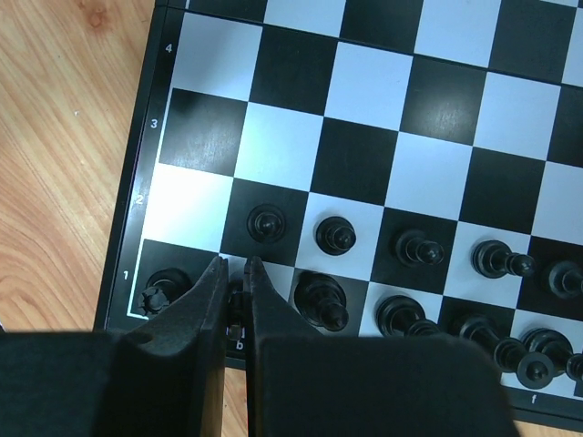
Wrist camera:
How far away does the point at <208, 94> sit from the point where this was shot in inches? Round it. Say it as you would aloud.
Six inches.
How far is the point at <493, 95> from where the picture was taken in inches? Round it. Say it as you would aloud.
Seven inches.
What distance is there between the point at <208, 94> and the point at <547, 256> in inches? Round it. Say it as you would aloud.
Six inches.
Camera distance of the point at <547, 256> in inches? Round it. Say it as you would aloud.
Seven inches.
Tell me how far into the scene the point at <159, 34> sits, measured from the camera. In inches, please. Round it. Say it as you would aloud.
Six inches.
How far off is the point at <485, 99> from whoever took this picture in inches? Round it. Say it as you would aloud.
Seven inches.
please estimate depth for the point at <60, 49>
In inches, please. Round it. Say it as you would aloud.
Six inches.
